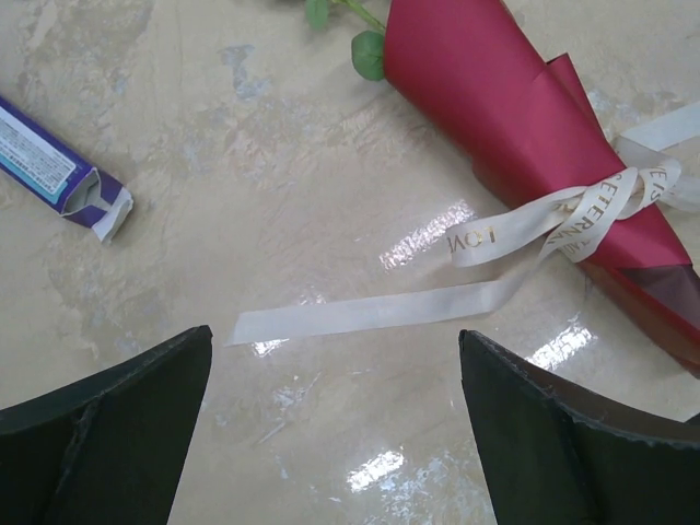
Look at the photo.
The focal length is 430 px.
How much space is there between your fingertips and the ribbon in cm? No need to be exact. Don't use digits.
Nineteen centimetres
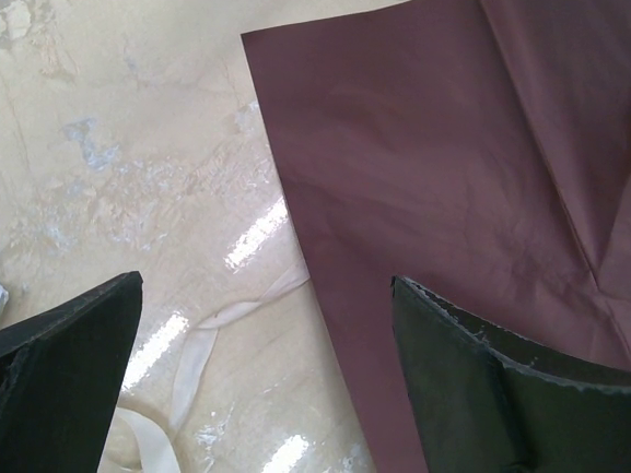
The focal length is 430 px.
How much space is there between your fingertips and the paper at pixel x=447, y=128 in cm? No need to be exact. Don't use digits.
Thirty-five centimetres
